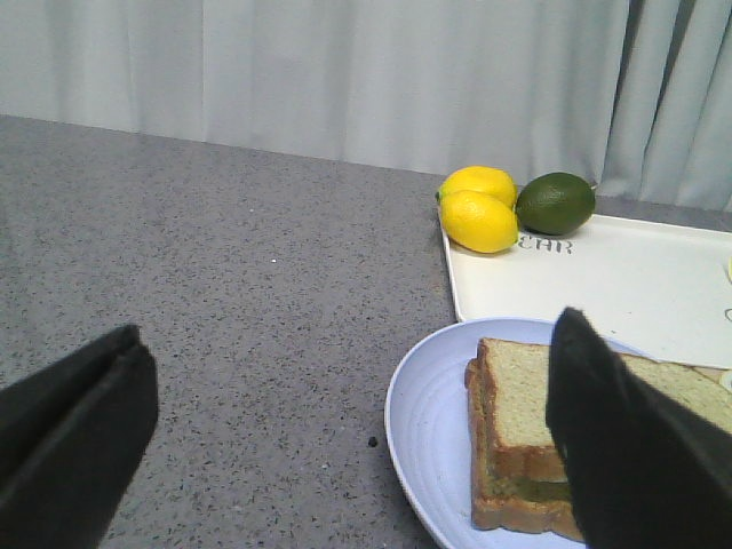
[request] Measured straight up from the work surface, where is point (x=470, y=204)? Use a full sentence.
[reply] Relative to the work surface, the height of point (x=470, y=204) is 0.051 m.
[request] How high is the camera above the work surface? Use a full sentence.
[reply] The lens's height over the work surface is 0.260 m.
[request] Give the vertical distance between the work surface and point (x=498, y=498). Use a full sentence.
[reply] Relative to the work surface, the height of point (x=498, y=498) is 0.024 m.
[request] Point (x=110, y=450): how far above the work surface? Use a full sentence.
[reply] Relative to the work surface, the height of point (x=110, y=450) is 0.191 m.
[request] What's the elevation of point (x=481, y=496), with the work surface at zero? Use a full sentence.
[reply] Measured up from the work surface, point (x=481, y=496) is at 0.022 m.
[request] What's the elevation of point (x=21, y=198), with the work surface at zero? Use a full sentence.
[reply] Point (x=21, y=198) is 0.000 m above the work surface.
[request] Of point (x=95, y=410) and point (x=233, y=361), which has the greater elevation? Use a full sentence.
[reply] The one that's higher is point (x=95, y=410).
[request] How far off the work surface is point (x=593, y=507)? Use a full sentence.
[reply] Measured up from the work surface, point (x=593, y=507) is at 0.188 m.
